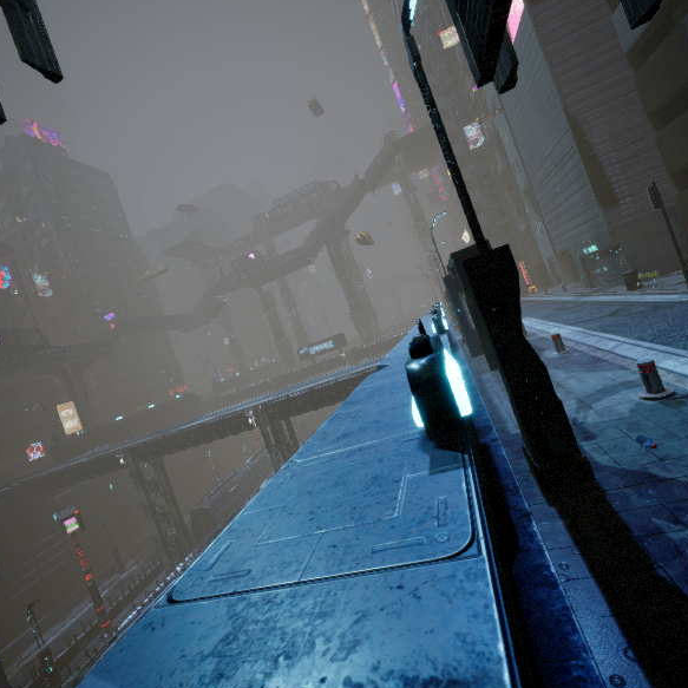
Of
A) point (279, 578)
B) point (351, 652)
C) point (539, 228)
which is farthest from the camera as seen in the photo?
point (539, 228)

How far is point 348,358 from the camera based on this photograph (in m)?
57.9

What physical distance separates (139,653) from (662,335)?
11.8m

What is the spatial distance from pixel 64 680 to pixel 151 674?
3557 centimetres

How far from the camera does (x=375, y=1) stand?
242 ft

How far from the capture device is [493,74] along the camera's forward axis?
3.85m

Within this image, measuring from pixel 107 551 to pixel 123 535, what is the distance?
2.08 m

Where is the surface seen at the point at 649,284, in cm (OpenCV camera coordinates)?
(1386, -270, 1745)

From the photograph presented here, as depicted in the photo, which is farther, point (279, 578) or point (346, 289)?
point (346, 289)

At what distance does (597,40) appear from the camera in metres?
18.2

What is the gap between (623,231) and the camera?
62.1 ft

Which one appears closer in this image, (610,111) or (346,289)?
(610,111)

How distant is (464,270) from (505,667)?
4.67 m

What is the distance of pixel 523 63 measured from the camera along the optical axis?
21626 millimetres

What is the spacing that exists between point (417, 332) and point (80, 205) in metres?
77.9

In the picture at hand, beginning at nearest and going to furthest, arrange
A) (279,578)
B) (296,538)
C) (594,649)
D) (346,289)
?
1. (279,578)
2. (296,538)
3. (594,649)
4. (346,289)

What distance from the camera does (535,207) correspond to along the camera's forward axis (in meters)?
33.6

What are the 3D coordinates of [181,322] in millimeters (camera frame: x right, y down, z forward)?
(-28872, -3803, 65979)

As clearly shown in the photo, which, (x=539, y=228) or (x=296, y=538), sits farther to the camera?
(x=539, y=228)

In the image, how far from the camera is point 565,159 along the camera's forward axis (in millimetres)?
20897

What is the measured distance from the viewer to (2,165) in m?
59.8

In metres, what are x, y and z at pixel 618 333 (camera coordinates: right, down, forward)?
(7.92, -0.32, 11.09)

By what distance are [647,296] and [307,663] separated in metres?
18.8
